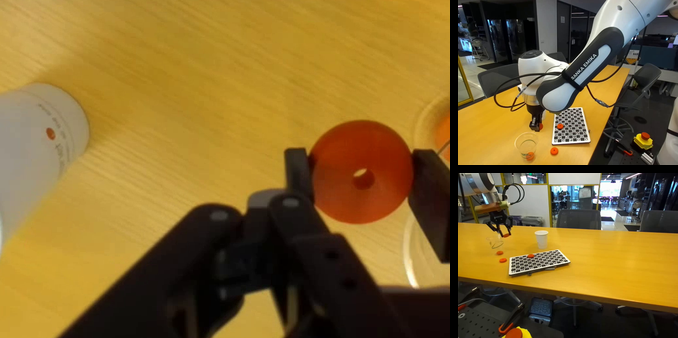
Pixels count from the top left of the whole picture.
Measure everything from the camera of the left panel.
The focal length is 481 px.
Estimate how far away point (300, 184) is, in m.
0.14
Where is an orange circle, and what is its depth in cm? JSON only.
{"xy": [361, 203], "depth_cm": 16.0}
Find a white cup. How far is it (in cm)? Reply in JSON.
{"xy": [24, 138], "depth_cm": 26.0}
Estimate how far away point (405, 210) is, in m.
0.31
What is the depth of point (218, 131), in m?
0.31
